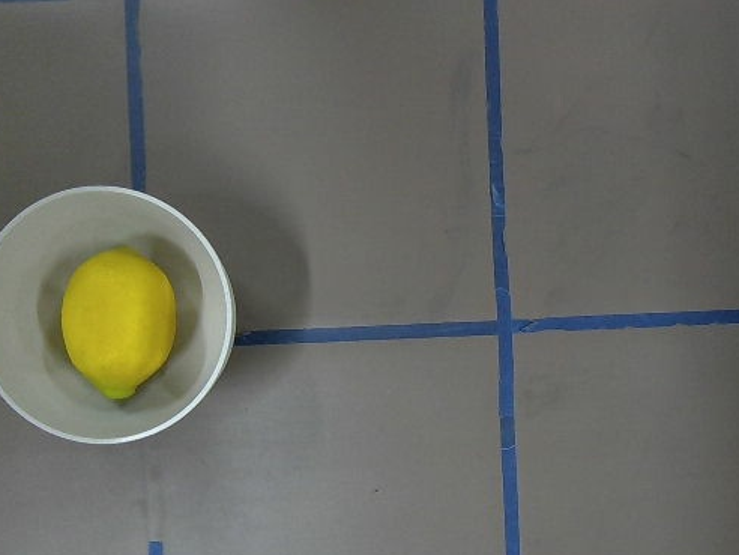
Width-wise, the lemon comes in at 74 mm.
